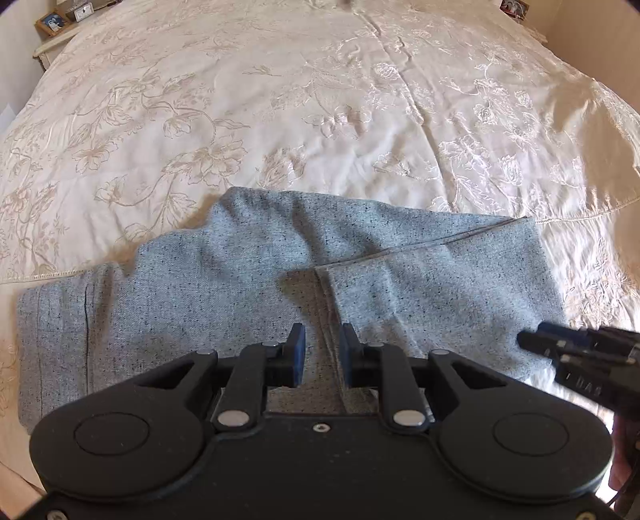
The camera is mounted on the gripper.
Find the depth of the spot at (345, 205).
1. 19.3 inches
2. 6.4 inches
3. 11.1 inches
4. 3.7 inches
3
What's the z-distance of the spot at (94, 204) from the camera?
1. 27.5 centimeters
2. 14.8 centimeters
1
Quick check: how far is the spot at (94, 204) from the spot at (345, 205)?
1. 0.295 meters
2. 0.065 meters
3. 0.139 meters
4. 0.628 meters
1
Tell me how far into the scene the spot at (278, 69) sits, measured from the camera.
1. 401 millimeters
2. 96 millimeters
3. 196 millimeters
1
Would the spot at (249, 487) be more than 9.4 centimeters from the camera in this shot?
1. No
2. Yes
1
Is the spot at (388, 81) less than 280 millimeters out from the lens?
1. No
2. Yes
1
